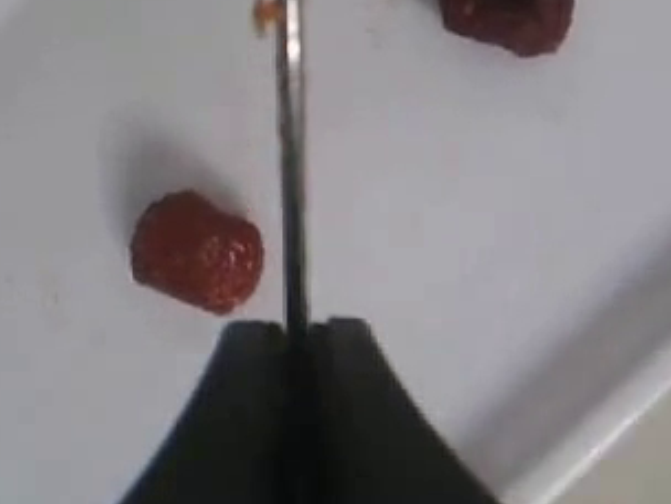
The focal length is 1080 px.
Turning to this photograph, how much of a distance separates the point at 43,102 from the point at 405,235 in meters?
0.101

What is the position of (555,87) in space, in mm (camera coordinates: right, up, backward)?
(48, 36, -237)

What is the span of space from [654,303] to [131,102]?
12.9 centimetres

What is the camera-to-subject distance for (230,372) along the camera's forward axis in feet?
0.345

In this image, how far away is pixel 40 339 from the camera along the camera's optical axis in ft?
0.857

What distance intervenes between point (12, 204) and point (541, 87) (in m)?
0.132

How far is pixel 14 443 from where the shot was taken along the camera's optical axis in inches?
10.20

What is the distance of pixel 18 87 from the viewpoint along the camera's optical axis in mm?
274

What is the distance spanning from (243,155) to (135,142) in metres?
0.029

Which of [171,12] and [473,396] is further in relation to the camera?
[171,12]

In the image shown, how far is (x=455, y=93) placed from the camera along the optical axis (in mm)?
242

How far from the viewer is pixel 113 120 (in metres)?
0.265

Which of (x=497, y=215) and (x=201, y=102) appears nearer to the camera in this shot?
(x=497, y=215)

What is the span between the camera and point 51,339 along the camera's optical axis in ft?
0.855

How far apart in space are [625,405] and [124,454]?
0.109 m

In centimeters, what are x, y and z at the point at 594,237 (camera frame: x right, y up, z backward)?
(5.3, 0.3, -23.0)

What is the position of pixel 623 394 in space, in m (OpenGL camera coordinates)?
(0.055, -0.026, -0.218)

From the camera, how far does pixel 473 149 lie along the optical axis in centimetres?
24.0

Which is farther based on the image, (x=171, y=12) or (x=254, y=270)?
(x=171, y=12)

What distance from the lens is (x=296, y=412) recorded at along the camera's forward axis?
0.108 metres

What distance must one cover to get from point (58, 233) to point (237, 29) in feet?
0.217
